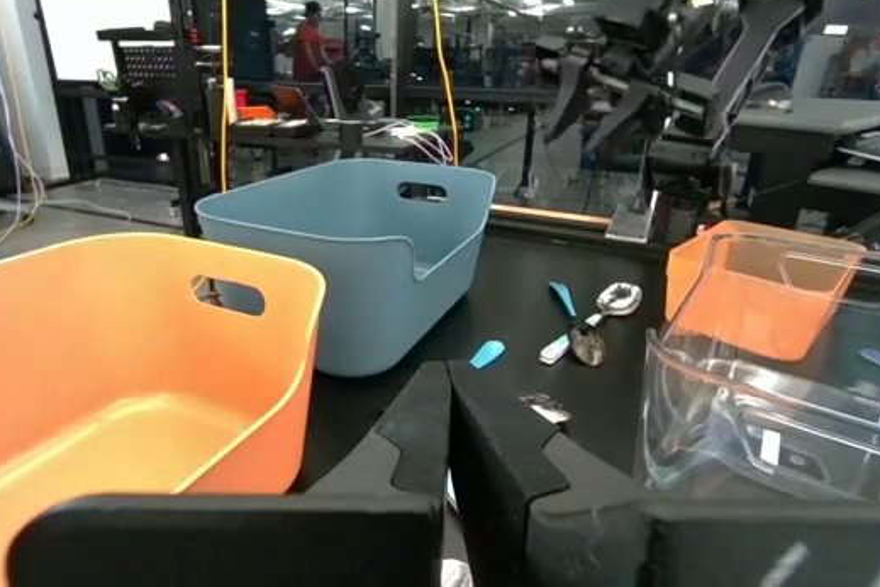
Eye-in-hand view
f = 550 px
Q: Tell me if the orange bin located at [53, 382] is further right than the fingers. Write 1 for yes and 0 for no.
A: 0
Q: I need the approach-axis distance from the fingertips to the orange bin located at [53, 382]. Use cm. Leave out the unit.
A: 19.9
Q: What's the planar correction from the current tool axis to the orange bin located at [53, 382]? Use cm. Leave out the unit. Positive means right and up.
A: (-22.0, -11.4)
